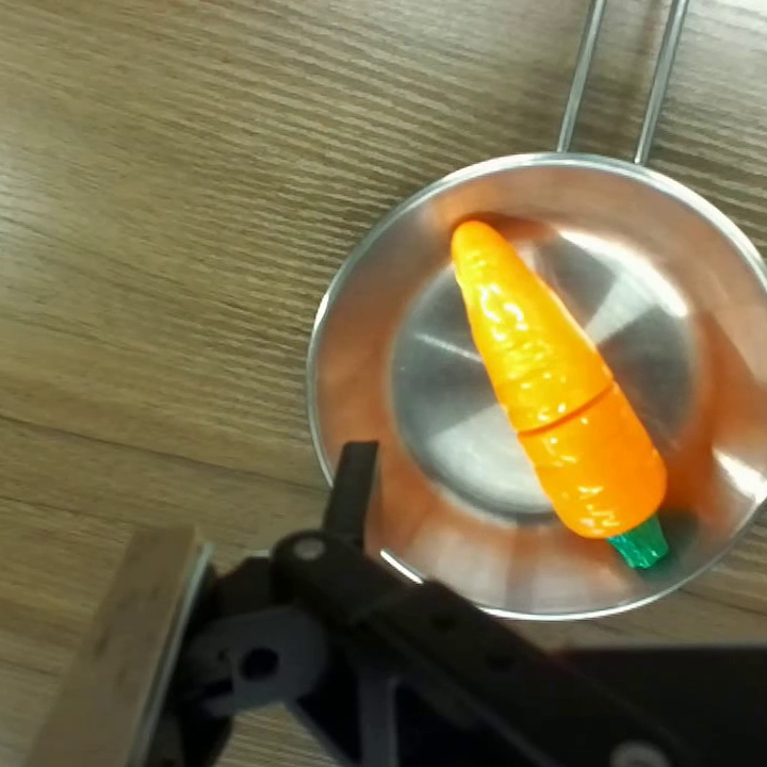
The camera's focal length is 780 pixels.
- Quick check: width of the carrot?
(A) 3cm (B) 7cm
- A
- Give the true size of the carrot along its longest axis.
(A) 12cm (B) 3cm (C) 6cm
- A
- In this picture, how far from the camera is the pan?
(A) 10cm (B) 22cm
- B
